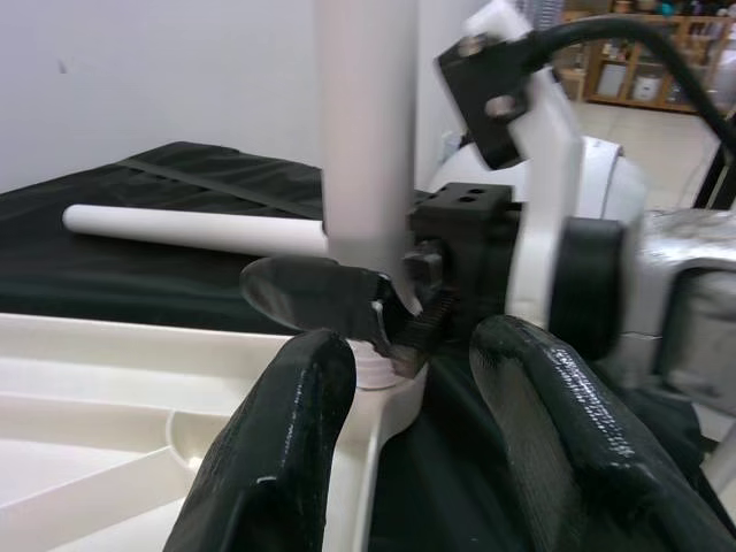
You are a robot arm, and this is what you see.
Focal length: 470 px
For the log: distance between pixel x=353, y=166 and pixel x=490, y=398? [cm] -> 10.5 cm.
How far is pixel x=353, y=166 from where the picture was taken? [cm] -> 17.0 cm.
Please report the distance between the lens and pixel x=600, y=326. [cm] -> 13.3 cm.
How far is it from pixel x=391, y=230 over to pixel x=600, y=326? [cm] -> 7.9 cm.
Taking 100 cm as the threshold, is pixel x=178, y=183 beyond it from the camera? Write 1 for yes and 0 for no. -> 0
I want the one farther from the camera, pixel x=490, y=398 or pixel x=434, y=206. -> Pixel x=434, y=206.
